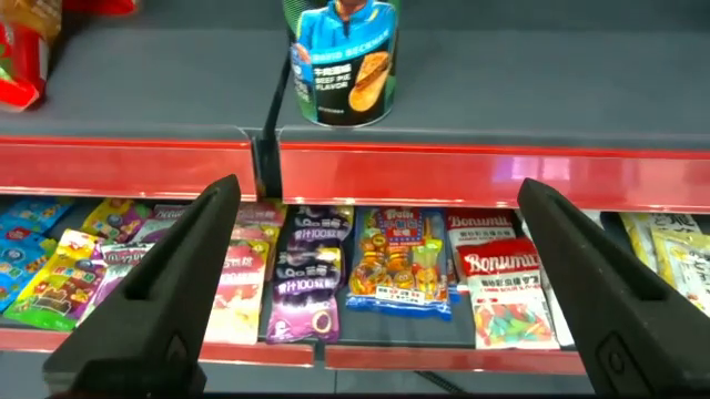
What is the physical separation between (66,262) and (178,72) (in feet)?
1.822

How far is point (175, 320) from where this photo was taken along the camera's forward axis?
80 mm

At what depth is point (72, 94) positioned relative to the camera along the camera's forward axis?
25.9 centimetres

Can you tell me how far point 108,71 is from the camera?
276 mm

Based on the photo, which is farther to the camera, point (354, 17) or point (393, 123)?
point (393, 123)

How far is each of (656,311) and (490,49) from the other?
26.2 centimetres

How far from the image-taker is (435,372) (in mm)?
888

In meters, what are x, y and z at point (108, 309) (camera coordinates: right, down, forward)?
(-0.051, 0.021, 0.075)

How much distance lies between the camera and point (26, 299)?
0.613 m

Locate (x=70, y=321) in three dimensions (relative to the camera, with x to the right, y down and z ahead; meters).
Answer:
(-0.463, 0.185, 0.591)

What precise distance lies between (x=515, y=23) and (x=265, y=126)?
0.241m

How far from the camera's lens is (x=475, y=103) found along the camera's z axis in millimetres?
241

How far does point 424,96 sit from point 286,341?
0.437m

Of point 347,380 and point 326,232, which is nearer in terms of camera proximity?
point 326,232

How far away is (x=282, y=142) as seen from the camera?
0.223m

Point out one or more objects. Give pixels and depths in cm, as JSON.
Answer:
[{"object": "red-lipped grey metal shelf", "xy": [499, 78], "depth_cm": 26.2}]

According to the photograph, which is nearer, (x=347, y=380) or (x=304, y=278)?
(x=304, y=278)

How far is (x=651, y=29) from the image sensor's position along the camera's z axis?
0.309 meters
